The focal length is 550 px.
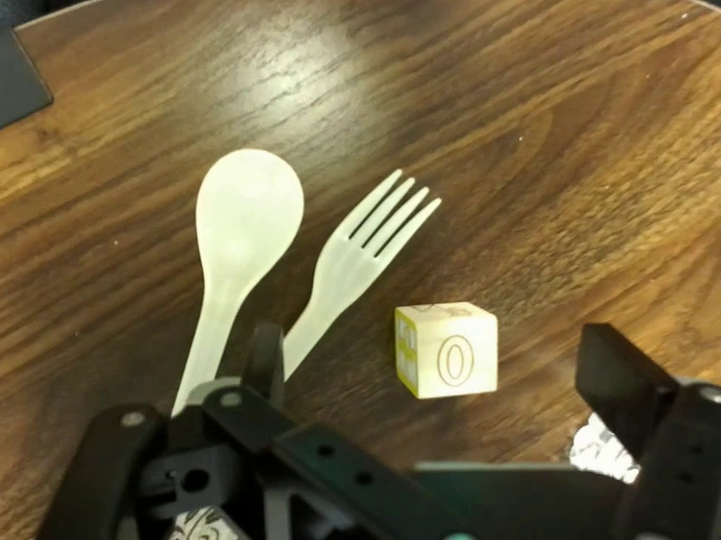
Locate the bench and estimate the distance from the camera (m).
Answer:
[71, 299], 0.197 m

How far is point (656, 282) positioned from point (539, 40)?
116 millimetres

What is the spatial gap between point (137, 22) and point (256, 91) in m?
0.045

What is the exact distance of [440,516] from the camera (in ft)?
0.246

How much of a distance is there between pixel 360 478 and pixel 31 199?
0.165 meters

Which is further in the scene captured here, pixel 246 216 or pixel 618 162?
pixel 618 162

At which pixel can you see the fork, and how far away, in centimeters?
[346, 271], 21.2 centimeters

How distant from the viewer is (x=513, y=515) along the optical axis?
0.087 metres

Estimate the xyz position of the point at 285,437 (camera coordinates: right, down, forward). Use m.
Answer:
(-0.013, 0.029, 0.095)

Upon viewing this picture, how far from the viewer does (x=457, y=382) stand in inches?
8.07

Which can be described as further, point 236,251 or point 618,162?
point 618,162

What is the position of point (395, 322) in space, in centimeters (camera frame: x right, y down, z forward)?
(1.4, 2.1, 22.5)

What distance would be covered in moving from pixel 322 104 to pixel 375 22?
35 millimetres

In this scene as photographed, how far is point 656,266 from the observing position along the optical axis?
24.5cm

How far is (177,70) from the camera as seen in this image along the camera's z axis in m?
0.190

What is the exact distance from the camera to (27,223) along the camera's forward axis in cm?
18.9

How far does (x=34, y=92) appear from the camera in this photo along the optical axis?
0.181 metres

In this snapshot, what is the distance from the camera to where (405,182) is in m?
0.197

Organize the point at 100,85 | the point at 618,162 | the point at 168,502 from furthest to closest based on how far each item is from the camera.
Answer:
the point at 618,162 > the point at 100,85 > the point at 168,502

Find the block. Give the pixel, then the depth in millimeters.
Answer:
[447, 351], 203 millimeters
